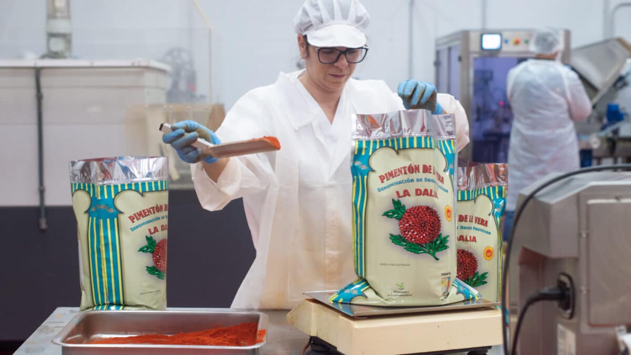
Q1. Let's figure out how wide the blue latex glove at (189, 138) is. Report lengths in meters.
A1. Approximately 0.095 meters

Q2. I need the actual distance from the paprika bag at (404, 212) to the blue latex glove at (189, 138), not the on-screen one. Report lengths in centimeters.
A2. Approximately 56.2 centimeters

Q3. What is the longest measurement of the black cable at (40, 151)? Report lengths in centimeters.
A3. Approximately 74.5 centimeters

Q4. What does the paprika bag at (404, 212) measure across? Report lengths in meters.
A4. Approximately 0.212 meters

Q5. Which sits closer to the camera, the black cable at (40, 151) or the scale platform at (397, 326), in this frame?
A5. The scale platform

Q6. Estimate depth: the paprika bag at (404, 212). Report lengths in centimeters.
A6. Approximately 211.0 centimeters

